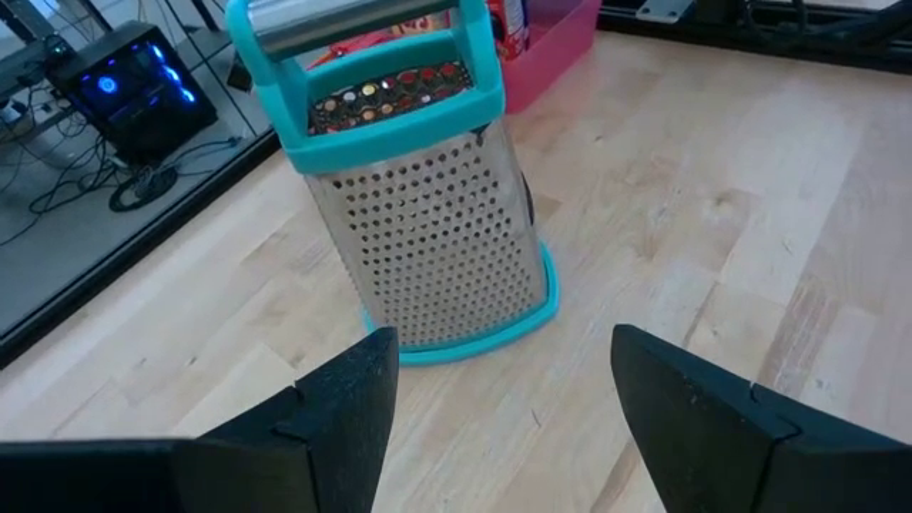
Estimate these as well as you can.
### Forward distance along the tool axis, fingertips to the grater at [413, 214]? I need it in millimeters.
147 millimeters.

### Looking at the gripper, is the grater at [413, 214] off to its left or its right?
Left.

